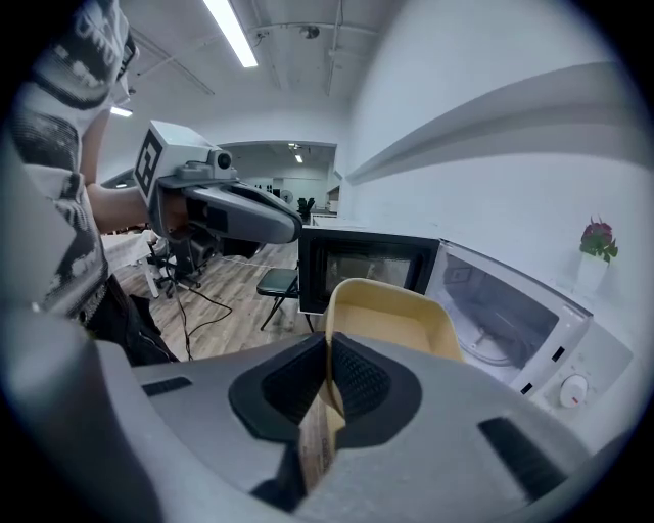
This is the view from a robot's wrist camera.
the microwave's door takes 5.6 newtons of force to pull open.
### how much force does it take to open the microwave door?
5.6 newtons

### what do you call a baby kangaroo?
a joey

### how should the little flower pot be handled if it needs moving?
hold it by the white pot rather than the flowers and keep it upright.

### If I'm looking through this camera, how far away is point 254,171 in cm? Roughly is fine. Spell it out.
four hundred thirty-seven centimetres

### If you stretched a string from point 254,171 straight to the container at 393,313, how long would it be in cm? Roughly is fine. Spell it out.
five hundred sixty-three centimetres

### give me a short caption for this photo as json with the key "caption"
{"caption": "a gripper holding a tan container by an open microwave"}

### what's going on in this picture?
a gripper is holding a tan plastic container in front of an open white microwave, while a person on the left holds another gripper-like device in a white room with a wood-look floor.

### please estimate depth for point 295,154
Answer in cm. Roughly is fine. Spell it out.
four hundred twenty-eight centimetres

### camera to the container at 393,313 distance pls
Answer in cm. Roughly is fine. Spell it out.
seventeen centimetres

